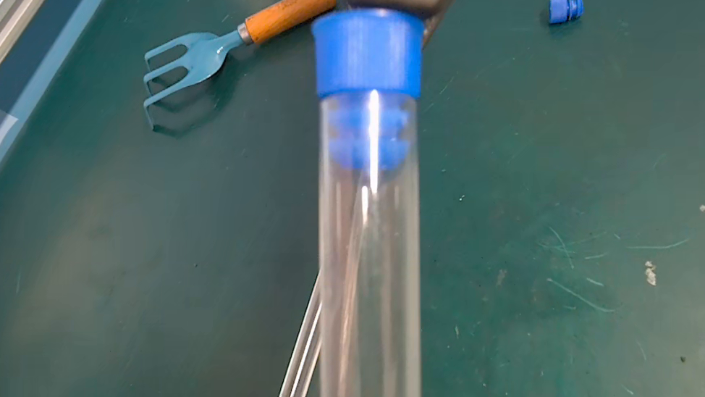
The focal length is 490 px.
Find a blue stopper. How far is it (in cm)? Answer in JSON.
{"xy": [368, 39], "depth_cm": 7.1}
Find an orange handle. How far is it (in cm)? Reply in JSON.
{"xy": [300, 3], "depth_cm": 40.7}
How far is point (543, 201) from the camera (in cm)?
27.2
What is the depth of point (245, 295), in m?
0.31
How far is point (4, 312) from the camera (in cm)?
37.4
